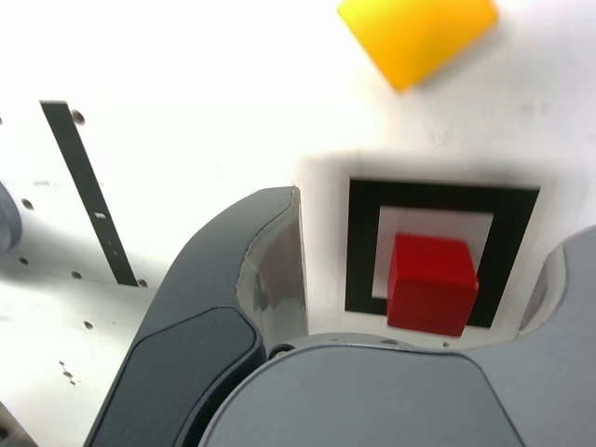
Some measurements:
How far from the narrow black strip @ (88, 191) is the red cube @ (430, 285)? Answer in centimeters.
23.1 centimeters
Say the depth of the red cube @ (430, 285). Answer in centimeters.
18.2 centimeters
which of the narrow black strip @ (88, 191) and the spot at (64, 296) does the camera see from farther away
the spot at (64, 296)
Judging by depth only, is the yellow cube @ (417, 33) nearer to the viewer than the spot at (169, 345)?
no
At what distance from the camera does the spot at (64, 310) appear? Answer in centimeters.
34.3 centimeters
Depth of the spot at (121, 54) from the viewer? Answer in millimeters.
195 millimeters
